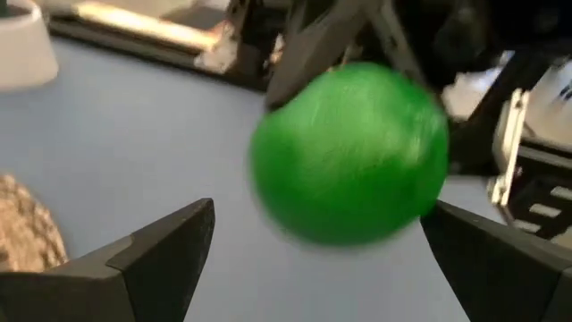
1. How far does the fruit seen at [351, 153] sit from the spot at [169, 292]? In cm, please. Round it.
As the crow flies, the spot at [169, 292] to the fruit seen at [351, 153] is 6 centimetres.
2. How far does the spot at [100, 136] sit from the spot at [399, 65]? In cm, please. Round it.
As the crow flies, the spot at [399, 65] to the spot at [100, 136] is 32 centimetres.
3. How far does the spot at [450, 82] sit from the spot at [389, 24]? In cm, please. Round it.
As the crow flies, the spot at [389, 24] to the spot at [450, 82] is 5 centimetres.
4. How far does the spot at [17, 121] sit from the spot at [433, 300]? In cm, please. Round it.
As the crow flies, the spot at [433, 300] to the spot at [17, 121] is 46 centimetres.
